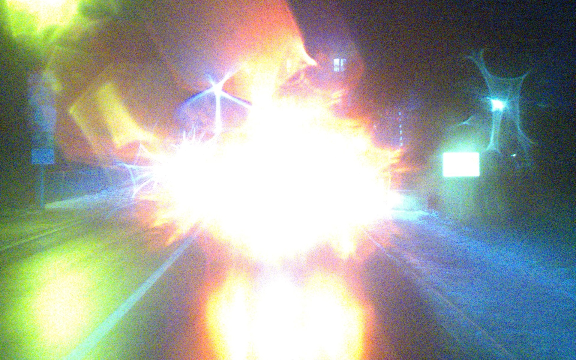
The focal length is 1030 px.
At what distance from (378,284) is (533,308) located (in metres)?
2.87

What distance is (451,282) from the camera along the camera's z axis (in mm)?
12619

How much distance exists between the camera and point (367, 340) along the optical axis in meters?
8.91

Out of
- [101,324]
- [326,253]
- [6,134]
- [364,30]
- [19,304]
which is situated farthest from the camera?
[364,30]

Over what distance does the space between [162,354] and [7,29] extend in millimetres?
17666

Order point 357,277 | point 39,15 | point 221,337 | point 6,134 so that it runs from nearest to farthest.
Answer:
point 221,337 → point 357,277 → point 39,15 → point 6,134

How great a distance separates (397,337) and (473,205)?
56.4ft

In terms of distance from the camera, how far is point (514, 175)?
25882 mm

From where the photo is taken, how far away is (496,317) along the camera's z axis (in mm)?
9715

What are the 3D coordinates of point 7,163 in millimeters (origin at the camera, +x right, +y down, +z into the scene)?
(-11338, -532, 41868)

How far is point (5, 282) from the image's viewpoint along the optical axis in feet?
42.1

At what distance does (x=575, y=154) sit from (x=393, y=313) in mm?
15904

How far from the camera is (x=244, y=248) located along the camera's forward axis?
15302 millimetres

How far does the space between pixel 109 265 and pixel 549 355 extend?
789 centimetres

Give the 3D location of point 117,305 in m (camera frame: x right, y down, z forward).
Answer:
(-1.75, 1.33, 10.68)

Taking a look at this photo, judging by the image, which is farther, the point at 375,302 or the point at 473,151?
the point at 473,151

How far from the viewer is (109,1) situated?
94.8 ft

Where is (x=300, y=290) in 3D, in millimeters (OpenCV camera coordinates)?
(221, 1699, 15435)

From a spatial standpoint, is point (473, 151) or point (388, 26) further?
point (388, 26)

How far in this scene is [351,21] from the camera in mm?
51957

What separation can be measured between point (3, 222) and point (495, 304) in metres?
14.7

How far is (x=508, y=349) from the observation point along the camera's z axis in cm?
818

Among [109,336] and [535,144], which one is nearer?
[109,336]
